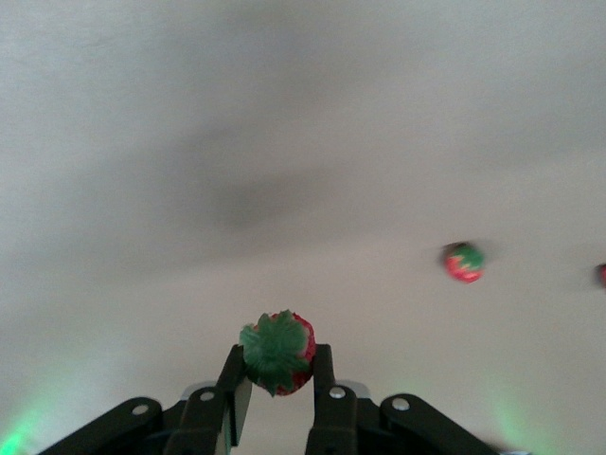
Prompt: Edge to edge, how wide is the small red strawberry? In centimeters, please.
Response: I'd estimate 2.9 centimeters.

